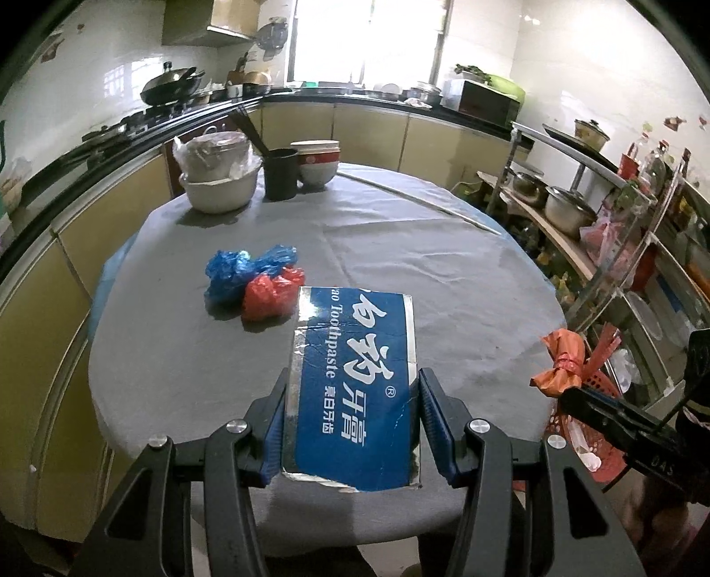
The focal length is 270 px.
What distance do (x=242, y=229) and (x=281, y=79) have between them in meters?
1.867

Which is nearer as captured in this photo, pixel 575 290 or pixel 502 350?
pixel 502 350

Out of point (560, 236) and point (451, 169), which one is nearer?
point (560, 236)

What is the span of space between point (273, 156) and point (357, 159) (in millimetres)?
1124

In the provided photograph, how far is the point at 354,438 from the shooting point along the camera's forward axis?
0.287 ft

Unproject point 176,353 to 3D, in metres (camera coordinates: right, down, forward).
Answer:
(-0.213, 0.074, 0.270)

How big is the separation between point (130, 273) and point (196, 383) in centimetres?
26.6

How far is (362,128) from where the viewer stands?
140.2 centimetres

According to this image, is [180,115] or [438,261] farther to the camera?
[180,115]

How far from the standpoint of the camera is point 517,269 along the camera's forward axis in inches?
18.55

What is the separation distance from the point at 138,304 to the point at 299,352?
0.364 meters

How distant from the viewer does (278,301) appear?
1.010ft

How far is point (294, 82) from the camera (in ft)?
5.370

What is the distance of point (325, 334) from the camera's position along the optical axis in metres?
0.105

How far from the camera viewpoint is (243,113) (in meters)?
0.449

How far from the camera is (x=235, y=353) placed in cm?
28.5

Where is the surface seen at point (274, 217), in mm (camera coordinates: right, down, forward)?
(-157, -140, 508)

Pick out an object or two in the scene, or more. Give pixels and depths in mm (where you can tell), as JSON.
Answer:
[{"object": "lidded wok", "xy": [170, 86]}, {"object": "bright window", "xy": [364, 38]}, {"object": "black counter", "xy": [359, 96], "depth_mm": 1388}, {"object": "white tiled wall", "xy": [102, 83]}, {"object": "metal rack", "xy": [609, 261]}, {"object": "stove", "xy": [146, 118]}]
